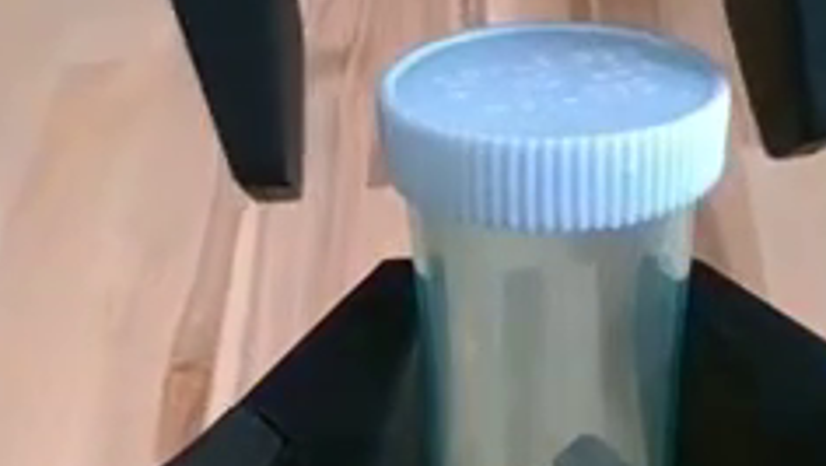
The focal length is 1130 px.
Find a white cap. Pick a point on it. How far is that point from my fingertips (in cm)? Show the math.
Where the fingertips would meet: pixel (554, 304), depth ≈ 10.9 cm
White cap: pixel (551, 124), depth ≈ 8.2 cm
Forward = object depth - fingertip depth = 8.2 - 10.9 = -2.7 cm
Right of the fingertips ≈ -0.3 cm
Down from the fingertips ≈ -1.8 cm
Straight-line distance = √(forward² + right² + down²) = √((-2.7)² + (-0.3)² + (-1.8)²) = 3.3 cm
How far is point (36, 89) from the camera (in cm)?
45.8
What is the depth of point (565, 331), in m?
0.085
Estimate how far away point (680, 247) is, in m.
0.088
